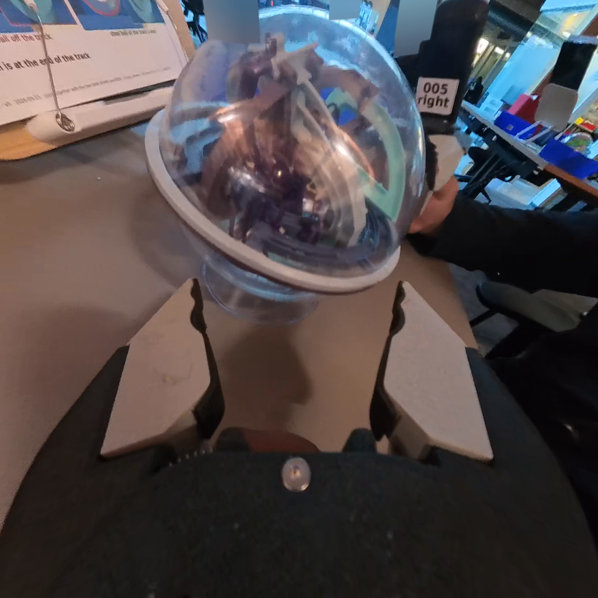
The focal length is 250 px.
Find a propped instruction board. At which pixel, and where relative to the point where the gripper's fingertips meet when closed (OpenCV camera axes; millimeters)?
[81, 64], offset (-186, -185, 63)

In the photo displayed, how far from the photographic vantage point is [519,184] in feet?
14.613

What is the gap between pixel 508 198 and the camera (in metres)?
3.914

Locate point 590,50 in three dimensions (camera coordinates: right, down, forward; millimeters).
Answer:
(1763, -1505, 1520)

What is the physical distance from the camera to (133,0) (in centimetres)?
26.0

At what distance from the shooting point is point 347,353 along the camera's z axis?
0.696ft

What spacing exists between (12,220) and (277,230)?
222 millimetres

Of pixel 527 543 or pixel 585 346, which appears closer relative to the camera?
pixel 527 543

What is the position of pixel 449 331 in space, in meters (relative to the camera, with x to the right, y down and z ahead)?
(0.055, 0.012, 0.092)

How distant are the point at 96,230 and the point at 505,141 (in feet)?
9.829

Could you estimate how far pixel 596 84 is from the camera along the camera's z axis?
3.632 m

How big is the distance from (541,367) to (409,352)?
1.251 feet

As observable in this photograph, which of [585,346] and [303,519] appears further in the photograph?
[585,346]

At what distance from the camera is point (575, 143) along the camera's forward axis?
1611 millimetres

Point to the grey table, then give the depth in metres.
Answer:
(64,258), 0.183 metres

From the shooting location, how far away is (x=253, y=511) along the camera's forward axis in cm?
4.5

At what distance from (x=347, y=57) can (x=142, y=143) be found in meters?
0.298

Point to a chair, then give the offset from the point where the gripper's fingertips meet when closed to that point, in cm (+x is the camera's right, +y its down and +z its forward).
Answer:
(517, 307), offset (41.1, 3.1, 31.9)

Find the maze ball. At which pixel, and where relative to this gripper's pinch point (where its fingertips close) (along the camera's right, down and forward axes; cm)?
(284, 155), offset (-0.6, -4.5, -4.8)

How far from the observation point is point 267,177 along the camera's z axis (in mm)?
105

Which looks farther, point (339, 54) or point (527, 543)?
point (339, 54)
